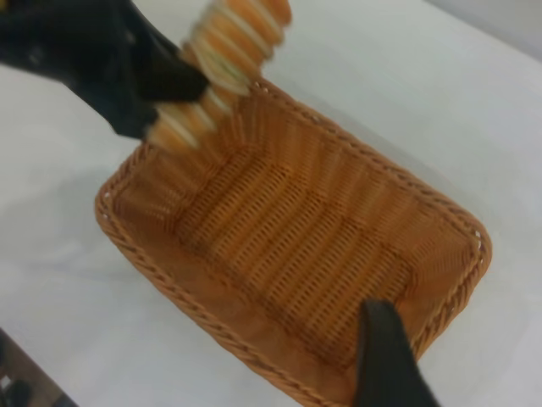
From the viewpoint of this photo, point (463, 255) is 0.413 metres away.
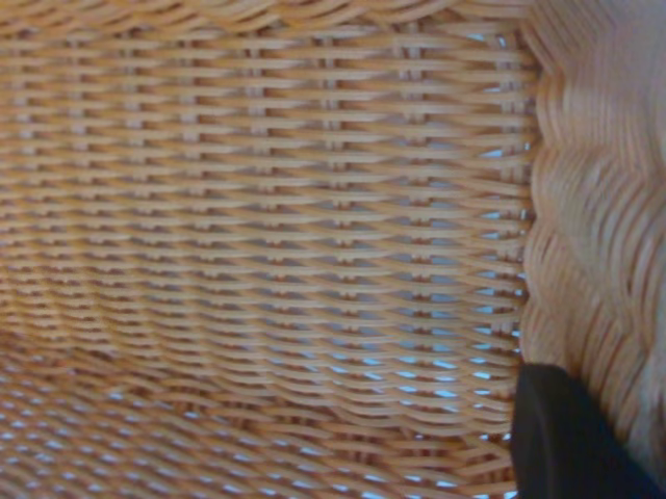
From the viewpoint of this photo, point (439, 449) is 0.189 metres away.
